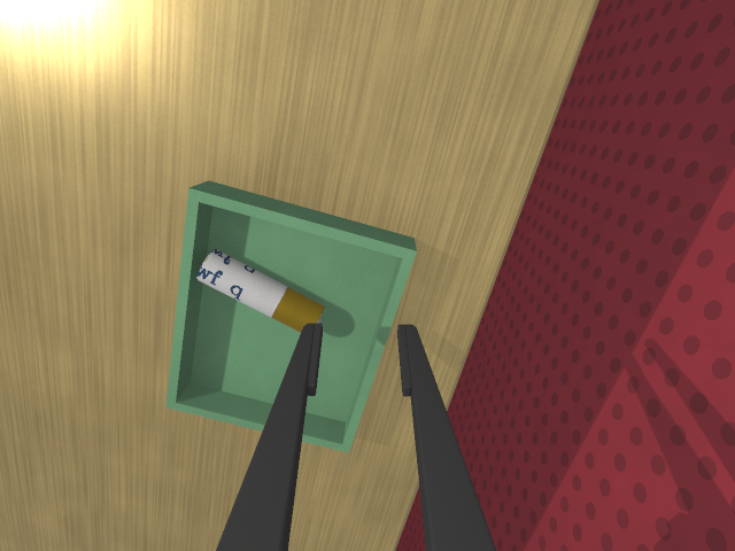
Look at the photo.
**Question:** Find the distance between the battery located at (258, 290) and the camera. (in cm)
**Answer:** It's about 16.0 centimetres away.

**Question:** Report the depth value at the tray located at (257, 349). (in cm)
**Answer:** The tray located at (257, 349) sits about 18.6 centimetres away.

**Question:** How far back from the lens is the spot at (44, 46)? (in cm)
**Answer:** Maybe 14.7 centimetres.

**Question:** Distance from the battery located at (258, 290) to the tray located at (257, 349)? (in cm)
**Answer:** My estimate is 3.9 centimetres.

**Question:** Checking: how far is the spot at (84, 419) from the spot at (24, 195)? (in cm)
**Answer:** The distance is about 11.6 centimetres.

